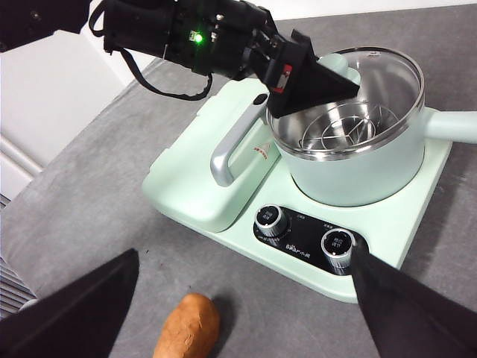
I need the 3D location of the mint-green small steamer in the camera's coordinate frame (x right, y up, z backward). What is it in cm?
Answer:
[10.6, 0.9, -31.5]
vector from the fingertips to the brown potato, camera axes (x right, y up, z backward), in cm?
Answer:
[-6.1, -13.2, -23.8]
